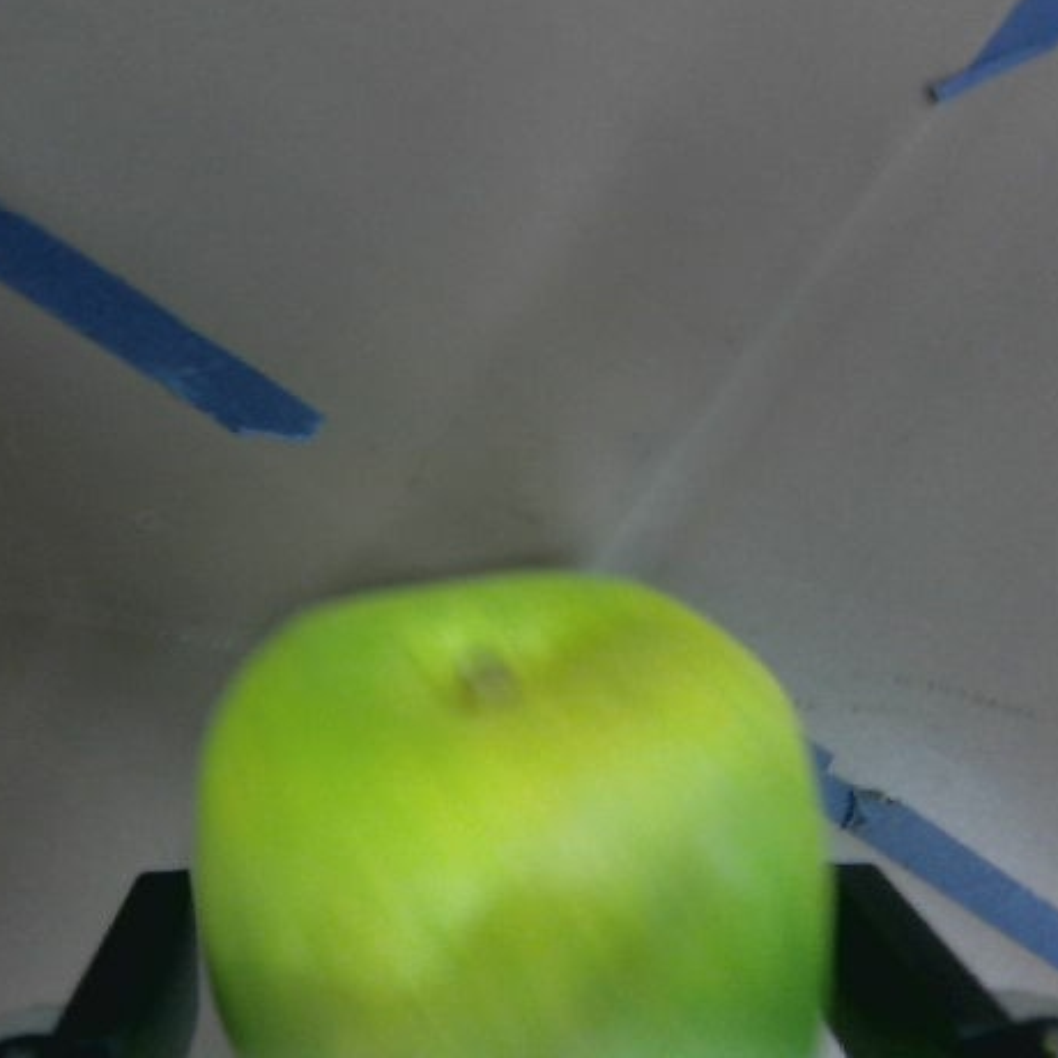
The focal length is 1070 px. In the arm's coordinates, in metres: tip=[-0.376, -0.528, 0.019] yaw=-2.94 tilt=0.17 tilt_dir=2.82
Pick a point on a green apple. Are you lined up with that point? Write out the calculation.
Green apple: at (514, 840)
Spot straight below the gripper: (500, 892)
Error right in the image ≈ -0.002 m
Error up in the image ≈ 0.017 m
Image right, in the arm's axes = (cos(yaw), sin(yaw)) = (cos(-2.94), sin(-2.94)) = (-0.980, -0.200)
Image up, in the arm's axes = (-sin(yaw), cos(yaw)) = (0.200, -0.980)
Move = error right × image right + error up × image up = -0.002 × (-0.980, -0.200) + 0.017 × (0.200, -0.980) = (0.005, -0.016) m
Goal = tip + move = (-0.376, -0.528) + (0.005, -0.016) = (-0.371, -0.544) m
Distance to move = √(0.005² + (-0.016)²) = 0.017 m
Lined up (within 0.02 m)? 0.017 < 0.02, so yes
